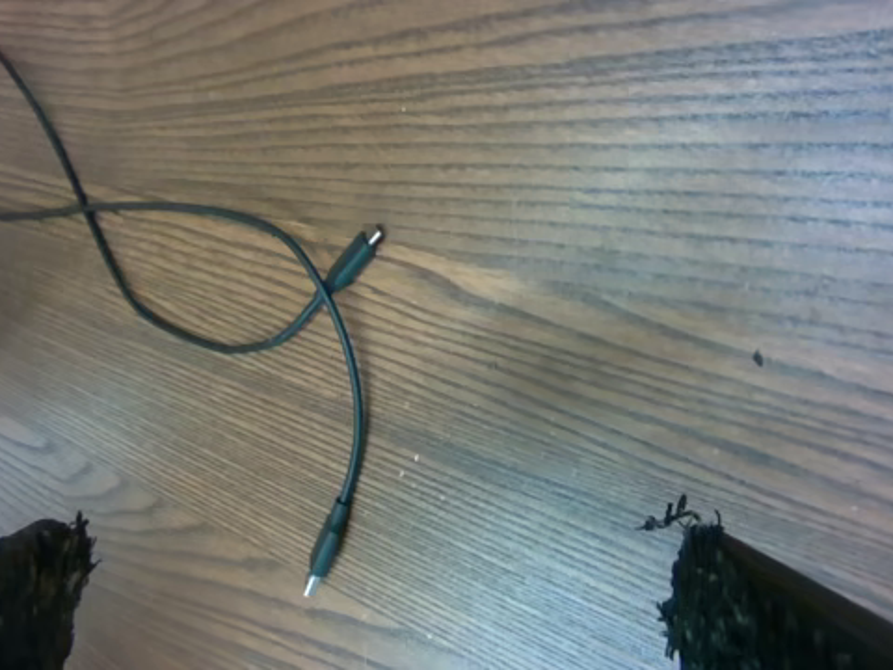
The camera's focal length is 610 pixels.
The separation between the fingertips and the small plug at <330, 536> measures 18.7 centimeters.
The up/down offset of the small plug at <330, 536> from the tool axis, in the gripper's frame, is 12.5 centimeters down.
